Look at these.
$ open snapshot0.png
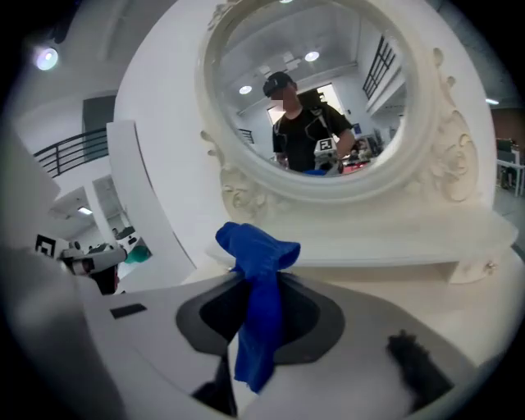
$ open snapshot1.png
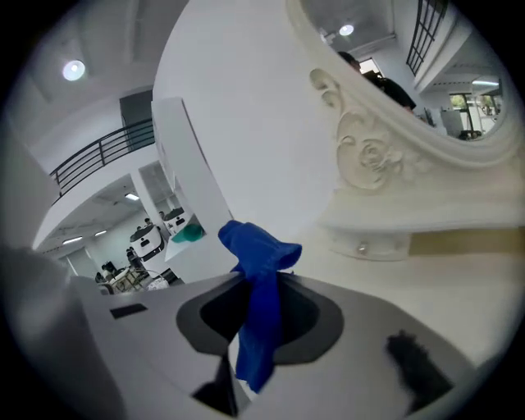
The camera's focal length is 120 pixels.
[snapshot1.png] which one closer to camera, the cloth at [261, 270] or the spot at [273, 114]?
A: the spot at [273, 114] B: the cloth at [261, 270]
B

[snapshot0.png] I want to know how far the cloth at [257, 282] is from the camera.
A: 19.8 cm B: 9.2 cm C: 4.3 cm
B

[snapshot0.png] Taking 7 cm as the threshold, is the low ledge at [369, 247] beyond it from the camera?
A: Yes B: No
A

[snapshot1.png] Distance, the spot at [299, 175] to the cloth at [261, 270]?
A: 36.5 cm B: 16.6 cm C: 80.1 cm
A

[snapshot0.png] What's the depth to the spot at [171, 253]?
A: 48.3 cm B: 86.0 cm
B

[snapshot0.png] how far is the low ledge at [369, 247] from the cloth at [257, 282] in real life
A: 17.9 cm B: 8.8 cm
A

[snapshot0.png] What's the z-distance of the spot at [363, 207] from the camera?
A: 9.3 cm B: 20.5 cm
B

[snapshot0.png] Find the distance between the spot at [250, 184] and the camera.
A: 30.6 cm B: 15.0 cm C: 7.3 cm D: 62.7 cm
A

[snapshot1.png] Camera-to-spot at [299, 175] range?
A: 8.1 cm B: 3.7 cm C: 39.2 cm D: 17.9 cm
C

